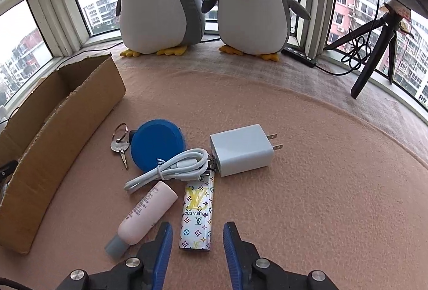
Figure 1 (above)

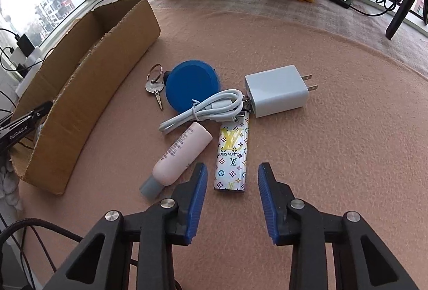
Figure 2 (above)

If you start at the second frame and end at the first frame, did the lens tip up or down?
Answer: up
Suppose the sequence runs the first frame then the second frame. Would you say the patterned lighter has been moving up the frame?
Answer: yes
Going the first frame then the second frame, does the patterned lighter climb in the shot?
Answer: yes
